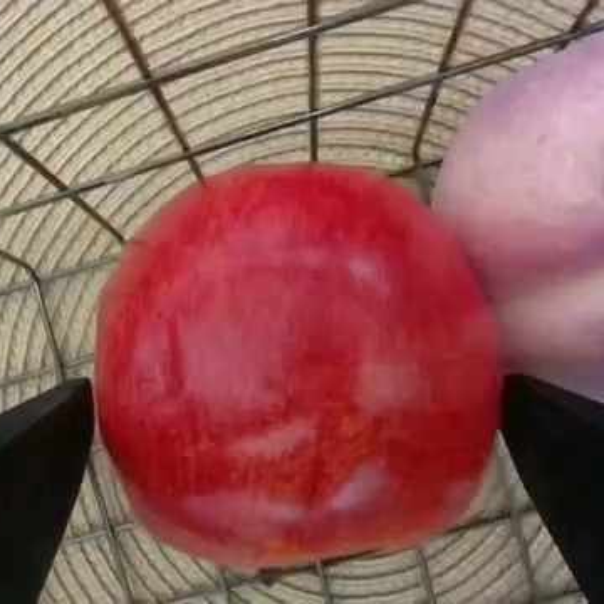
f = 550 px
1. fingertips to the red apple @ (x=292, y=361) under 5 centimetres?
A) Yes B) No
A
